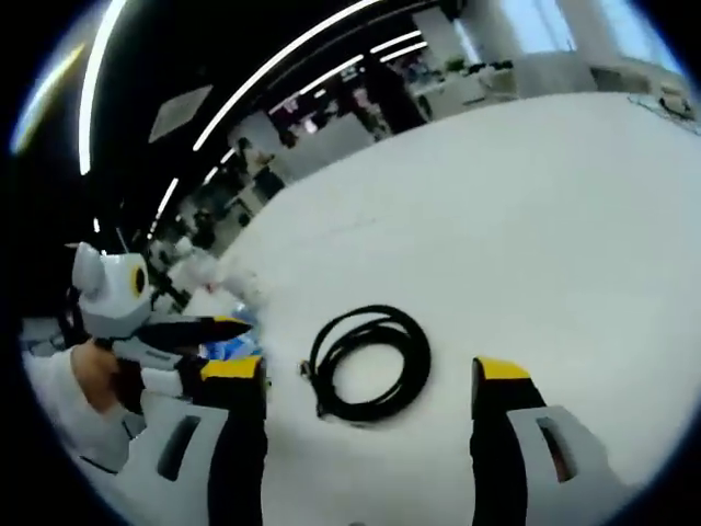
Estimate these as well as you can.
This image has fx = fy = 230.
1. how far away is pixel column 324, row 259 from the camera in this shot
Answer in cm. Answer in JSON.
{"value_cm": 38.2}
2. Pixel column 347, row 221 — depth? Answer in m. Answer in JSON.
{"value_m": 0.443}
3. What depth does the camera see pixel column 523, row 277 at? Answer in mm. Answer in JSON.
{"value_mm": 177}
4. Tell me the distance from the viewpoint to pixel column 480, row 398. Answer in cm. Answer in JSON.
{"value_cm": 7.2}
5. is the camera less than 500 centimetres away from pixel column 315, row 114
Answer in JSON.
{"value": true}
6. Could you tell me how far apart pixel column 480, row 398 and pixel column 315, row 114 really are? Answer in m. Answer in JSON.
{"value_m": 3.946}
